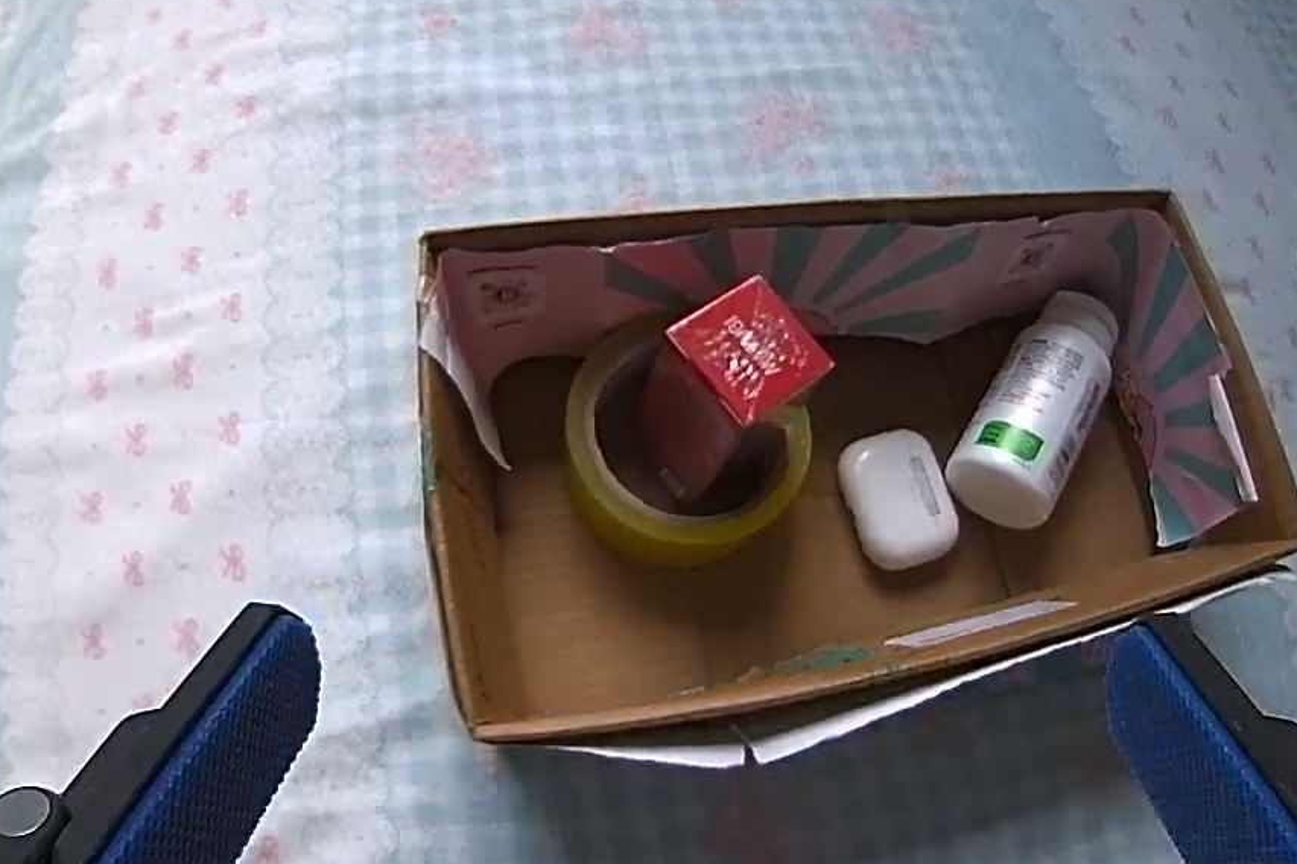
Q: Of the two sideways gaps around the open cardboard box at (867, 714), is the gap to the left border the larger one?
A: yes
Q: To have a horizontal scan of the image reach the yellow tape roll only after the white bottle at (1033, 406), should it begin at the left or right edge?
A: right
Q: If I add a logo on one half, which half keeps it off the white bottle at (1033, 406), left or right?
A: left
